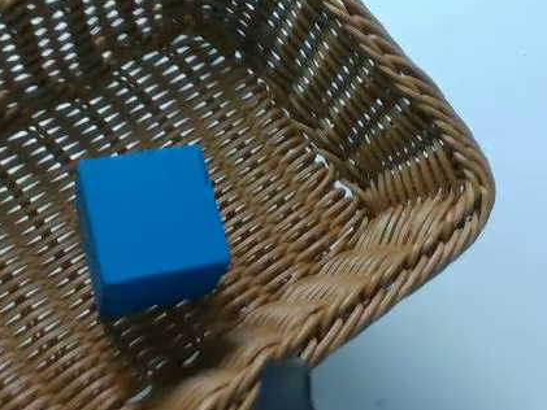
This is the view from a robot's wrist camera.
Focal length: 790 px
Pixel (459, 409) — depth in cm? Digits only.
43.4
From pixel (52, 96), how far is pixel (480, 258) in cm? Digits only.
26.1
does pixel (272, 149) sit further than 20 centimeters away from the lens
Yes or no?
Yes
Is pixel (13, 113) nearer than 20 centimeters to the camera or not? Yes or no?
No
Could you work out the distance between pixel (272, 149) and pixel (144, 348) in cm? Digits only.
12.8
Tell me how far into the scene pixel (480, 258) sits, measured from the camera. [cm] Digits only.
47.3
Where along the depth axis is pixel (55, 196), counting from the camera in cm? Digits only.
40.4
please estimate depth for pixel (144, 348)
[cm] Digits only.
37.2
